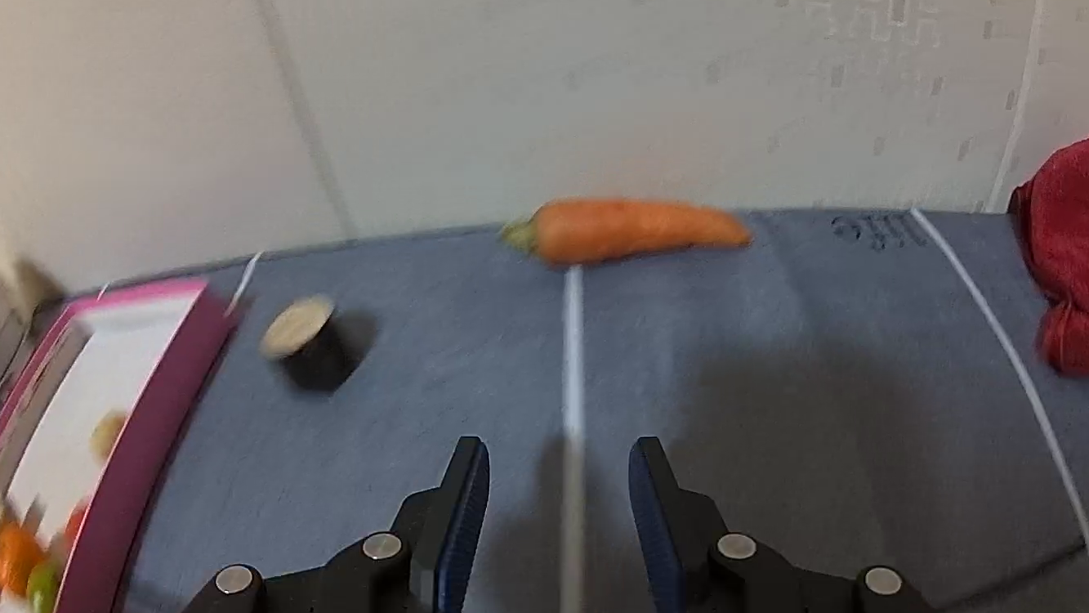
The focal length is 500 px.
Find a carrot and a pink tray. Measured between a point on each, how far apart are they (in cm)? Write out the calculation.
Carrot: at (570, 230), depth: about 20.9 cm
Pink tray: at (153, 341), depth: about 22.9 cm
Offset across the image: about 25.4 cm
Depth offset = 22.9 - 20.9 = 2.0 cm
Distance = sqrt(offset across the image^2 + depth offset^2) = sqrt(25.4^2 + 2.0^2) = 25.5 cm
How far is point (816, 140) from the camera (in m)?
0.21
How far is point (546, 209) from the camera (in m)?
0.21
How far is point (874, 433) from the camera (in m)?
0.14
